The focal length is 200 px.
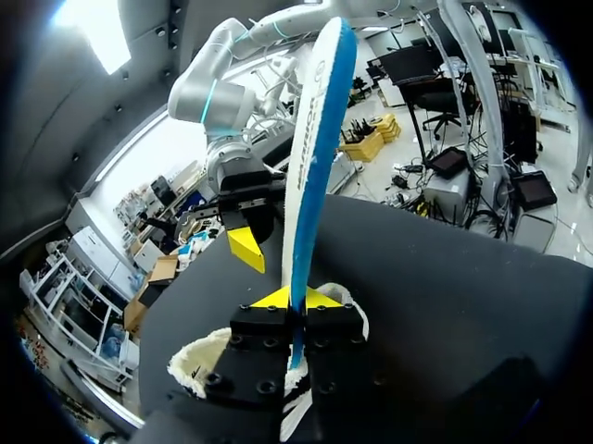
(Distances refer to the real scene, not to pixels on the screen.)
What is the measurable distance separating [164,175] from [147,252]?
1809mm

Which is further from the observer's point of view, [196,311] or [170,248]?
[170,248]

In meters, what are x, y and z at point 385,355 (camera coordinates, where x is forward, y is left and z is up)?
(0.134, -0.081, -0.129)

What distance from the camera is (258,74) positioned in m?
1.51

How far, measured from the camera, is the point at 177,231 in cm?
130.6

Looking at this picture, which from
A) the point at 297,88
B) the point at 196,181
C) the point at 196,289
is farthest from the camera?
the point at 196,181

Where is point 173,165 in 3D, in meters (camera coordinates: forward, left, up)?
(3.664, 2.811, 1.174)

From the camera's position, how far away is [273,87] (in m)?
1.09

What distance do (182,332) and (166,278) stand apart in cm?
95.3

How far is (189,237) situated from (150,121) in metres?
3.65

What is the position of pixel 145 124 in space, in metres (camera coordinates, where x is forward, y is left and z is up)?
(2.881, 3.262, 1.988)

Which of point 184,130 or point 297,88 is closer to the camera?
point 297,88

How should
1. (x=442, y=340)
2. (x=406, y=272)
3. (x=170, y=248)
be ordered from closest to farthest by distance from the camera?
(x=442, y=340) → (x=406, y=272) → (x=170, y=248)

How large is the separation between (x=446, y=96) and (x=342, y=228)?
203.0 centimetres

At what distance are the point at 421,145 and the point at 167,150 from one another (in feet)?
15.18

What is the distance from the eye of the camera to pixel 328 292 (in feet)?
0.59

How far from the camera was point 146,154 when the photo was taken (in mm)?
3269

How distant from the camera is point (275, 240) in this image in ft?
1.25

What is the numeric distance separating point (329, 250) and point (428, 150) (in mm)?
1937

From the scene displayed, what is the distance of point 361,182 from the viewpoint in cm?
180.9

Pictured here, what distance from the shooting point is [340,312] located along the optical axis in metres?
0.08

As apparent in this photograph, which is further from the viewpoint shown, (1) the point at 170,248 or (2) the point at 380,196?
(1) the point at 170,248

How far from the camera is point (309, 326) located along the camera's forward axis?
7.2 centimetres
